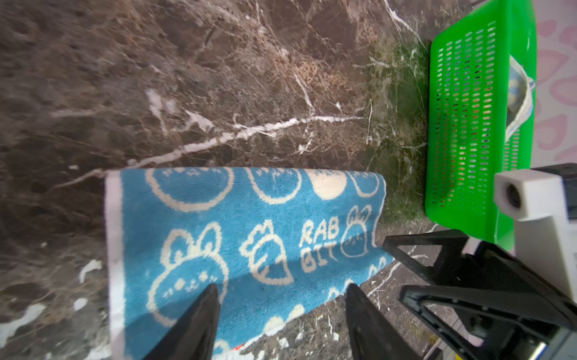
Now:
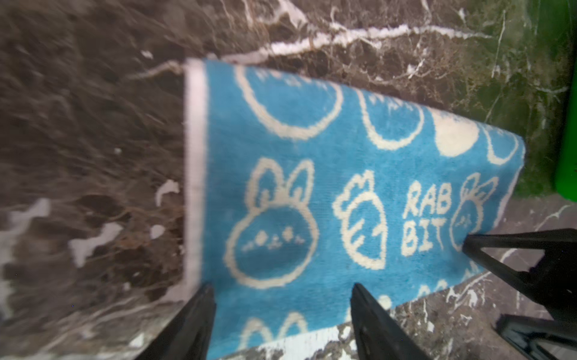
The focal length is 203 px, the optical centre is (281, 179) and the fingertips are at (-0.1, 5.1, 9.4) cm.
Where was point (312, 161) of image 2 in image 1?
[217, 222]
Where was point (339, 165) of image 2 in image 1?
[242, 221]
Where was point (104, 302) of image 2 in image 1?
out of view
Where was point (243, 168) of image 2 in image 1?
[156, 239]
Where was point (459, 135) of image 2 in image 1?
[332, 184]
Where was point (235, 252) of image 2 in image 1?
[156, 299]
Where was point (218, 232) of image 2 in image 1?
[138, 288]
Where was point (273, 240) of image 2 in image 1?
[191, 283]
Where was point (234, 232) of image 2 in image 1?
[154, 285]
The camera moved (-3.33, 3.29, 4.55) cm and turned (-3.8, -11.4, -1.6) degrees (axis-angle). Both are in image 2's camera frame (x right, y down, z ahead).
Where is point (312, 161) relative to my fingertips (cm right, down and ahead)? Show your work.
Same point in image 1: (217, 222)
Lens distortion: small
With the camera's turn undone = (217, 222) rotated by (3.8, 11.4, 1.6) degrees = (259, 205)
Parallax in x = 259 - 312 = -53 px
Pixels from centre = 259 - 281 = -22 px
Depth = (focal length × move right - pixels from centre × move ahead) / parallax = (203 × (-3.33) - (-22) × 4.55) / (-53) = (-675.99 - (-100.1)) / (-53) = -575.89 / (-53) = 10.9 cm
Right of the camera = (x - centre x) × depth / focal length = (312 - 281) × 10.9 / 203 = 1.7 cm
Down from the camera = (y - centre y) × depth / focal length = (161 - 179) × 10.9 / 203 = -1.0 cm
Offset = (right, down, depth) - fingertips = (1.7, -1.0, 10.9) - (-0.1, 5.1, 9.4) = (1.8, -6.1, 1.5) cm
Would the fingertips close on that exact spot? no
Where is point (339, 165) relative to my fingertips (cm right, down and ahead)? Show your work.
Same point in image 1: (242, 221)
Lens distortion: small
With the camera's turn undone = (242, 221) rotated by (3.8, 11.4, 1.6) degrees = (282, 206)
Parallax in x = 282 - 339 = -57 px
Pixels from centre = 282 - 281 = 1 px
Depth = (focal length × move right - pixels from centre × move ahead) / parallax = (203 × (-3.33) - 1 × 4.55) / (-57) = (-675.99 - 4.55) / (-57) = -680.54 / (-57) = 11.9 cm
Right of the camera = (x - centre x) × depth / focal length = (339 - 281) × 11.9 / 203 = 3.4 cm
Down from the camera = (y - centre y) × depth / focal length = (165 - 179) × 11.9 / 203 = -0.8 cm
Offset = (right, down, depth) - fingertips = (3.4, -0.8, 11.9) - (-0.1, 5.1, 9.4) = (3.5, -5.9, 2.5) cm
Would the fingertips close on that exact spot? no
